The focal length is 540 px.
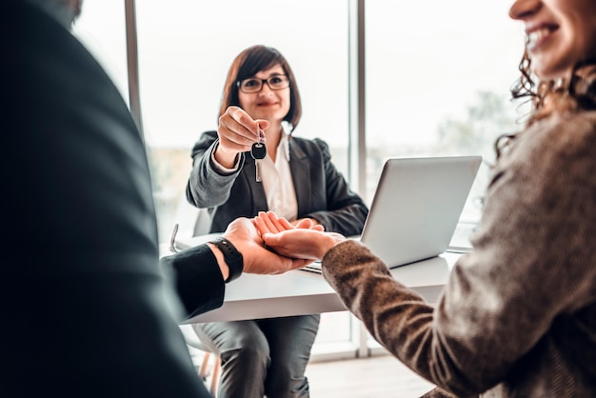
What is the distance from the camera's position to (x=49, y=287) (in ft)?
1.34

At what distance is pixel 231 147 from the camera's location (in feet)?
5.12

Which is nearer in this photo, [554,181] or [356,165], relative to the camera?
[554,181]

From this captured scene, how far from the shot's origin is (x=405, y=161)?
1229mm

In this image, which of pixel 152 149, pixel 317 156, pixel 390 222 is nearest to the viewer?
pixel 390 222

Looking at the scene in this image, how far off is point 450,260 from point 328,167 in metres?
0.74

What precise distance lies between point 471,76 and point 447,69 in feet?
0.49

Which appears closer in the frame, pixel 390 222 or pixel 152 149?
pixel 390 222

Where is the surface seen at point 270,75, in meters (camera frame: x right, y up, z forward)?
(-0.10, 0.47, 2.03)

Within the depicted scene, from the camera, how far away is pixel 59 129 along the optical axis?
41 centimetres

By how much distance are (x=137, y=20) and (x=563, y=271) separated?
2225 millimetres

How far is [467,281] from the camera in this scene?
0.64 metres

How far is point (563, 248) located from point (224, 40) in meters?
2.21

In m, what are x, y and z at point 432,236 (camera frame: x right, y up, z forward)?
(0.35, -0.10, 1.41)

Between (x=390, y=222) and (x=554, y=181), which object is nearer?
(x=554, y=181)

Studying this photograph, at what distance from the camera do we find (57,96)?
0.41m

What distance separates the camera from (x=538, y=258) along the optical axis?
574 mm

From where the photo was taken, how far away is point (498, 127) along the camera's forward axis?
2.99 metres

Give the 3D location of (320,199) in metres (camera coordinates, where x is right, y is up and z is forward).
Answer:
(0.08, 0.00, 1.96)

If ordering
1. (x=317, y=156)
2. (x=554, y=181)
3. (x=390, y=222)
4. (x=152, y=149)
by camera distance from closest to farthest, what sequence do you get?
1. (x=554, y=181)
2. (x=390, y=222)
3. (x=317, y=156)
4. (x=152, y=149)

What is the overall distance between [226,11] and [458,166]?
162 centimetres

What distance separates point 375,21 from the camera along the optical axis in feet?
8.76

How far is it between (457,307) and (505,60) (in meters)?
2.61
